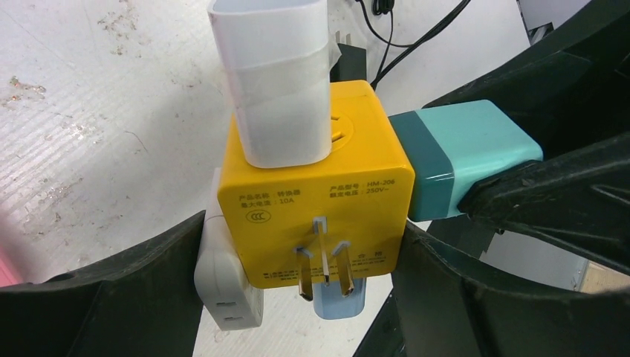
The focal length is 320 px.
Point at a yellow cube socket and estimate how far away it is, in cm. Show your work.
Pixel: (348, 190)
Opposite edges: (229, 227), (408, 160)
Size in pixels = sqrt((408 - 229)^2 + (227 - 160)^2) = 191 px
Physical size ≈ 5.8 cm
Distance = focal length * physical size / size in pixels = 320 * 5.8 / 191 = 9.7 cm
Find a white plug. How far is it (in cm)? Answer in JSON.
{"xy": [230, 297], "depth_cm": 11.4}
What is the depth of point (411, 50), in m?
0.352
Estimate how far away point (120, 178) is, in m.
0.209
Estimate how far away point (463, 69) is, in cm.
43.5
